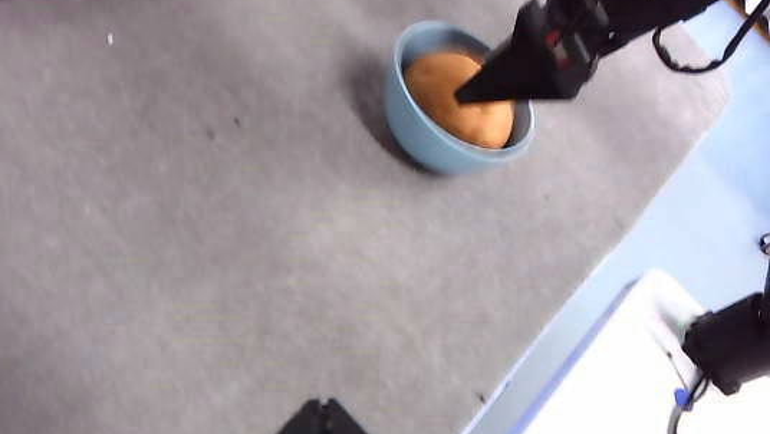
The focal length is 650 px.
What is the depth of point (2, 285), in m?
0.339
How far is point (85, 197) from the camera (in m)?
0.379
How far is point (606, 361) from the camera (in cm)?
50.2
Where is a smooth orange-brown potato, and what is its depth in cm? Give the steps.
Location: (435, 74)
Endpoints: (420, 56), (506, 142)
Apparent size = √((506 − 420)² + (142 − 56)²) = 122 px
Actual size ≈ 9.0 cm
Depth = focal length × actual size ÷ apparent size = 650 × 9.0 ÷ 122 = 48.0 cm
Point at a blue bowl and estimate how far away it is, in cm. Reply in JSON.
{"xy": [443, 153], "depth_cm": 46.5}
